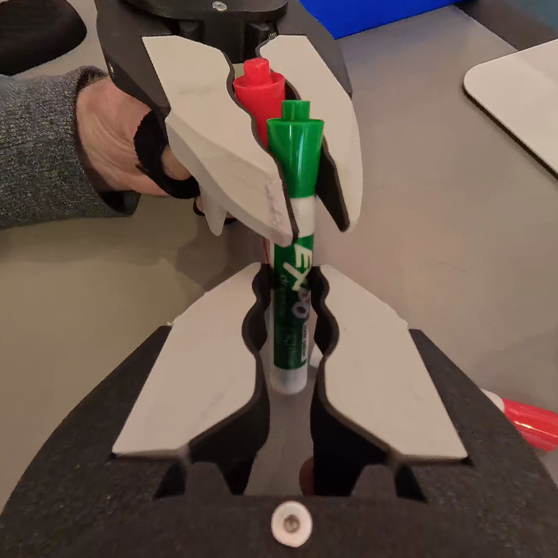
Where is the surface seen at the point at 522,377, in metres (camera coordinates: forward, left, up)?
(0.166, -0.129, -0.053)

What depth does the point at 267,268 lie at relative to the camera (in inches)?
5.02

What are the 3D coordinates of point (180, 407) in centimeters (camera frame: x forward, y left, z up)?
(6.9, 2.1, -2.8)

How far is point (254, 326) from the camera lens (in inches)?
3.81

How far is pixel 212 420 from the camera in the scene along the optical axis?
0.218 ft

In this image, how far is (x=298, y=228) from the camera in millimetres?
102

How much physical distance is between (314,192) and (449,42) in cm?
32.2

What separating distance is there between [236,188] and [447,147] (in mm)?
220

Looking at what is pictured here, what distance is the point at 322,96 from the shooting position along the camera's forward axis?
5.00 inches

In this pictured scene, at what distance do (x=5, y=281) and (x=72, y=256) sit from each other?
0.151 feet

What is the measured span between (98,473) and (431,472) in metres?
0.060

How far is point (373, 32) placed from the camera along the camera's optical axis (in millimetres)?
343

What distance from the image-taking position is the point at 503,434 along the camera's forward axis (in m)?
0.063

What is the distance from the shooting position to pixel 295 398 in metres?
0.175

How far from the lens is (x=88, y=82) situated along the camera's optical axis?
0.723 ft

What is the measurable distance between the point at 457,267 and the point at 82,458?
210 millimetres

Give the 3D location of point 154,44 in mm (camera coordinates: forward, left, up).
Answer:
(125, 44, 84)
